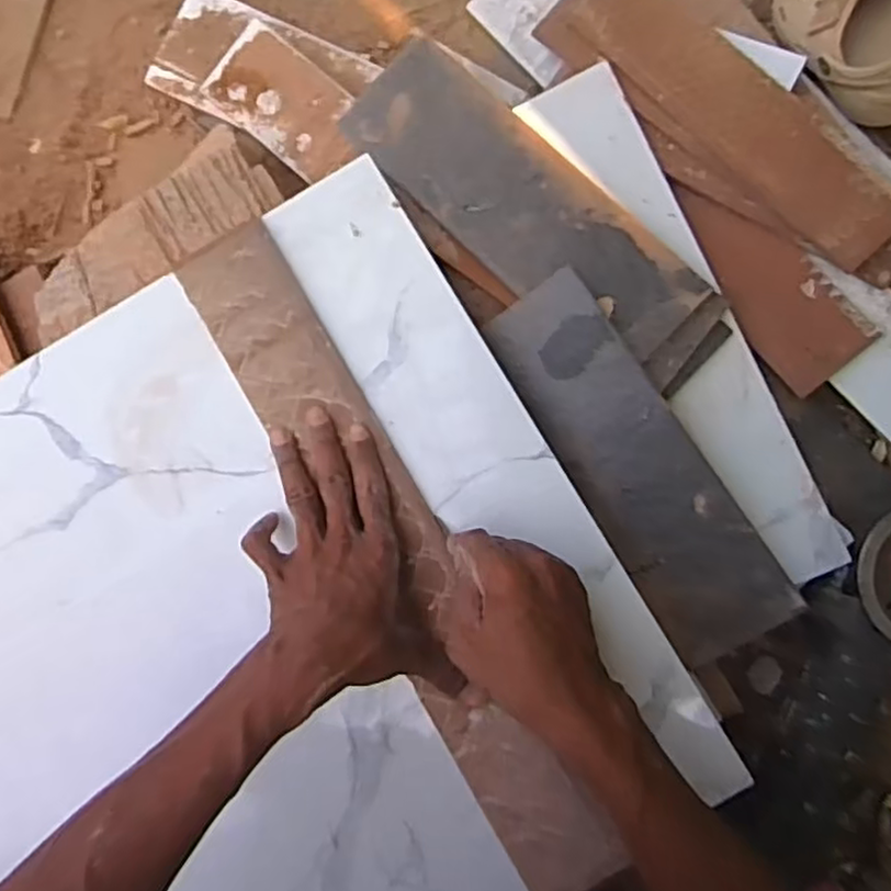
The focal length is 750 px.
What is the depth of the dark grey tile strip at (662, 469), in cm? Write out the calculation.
Edges: (522, 298), (749, 641)
Physical size ~ 30.1 cm
Size in the image = sqrt((749 - 522)**2 + (641 - 298)**2) = 411 px
Distance from the camera = focal length * physical size / size in the image = 750 * 30.1 / 411 = 54.9 cm
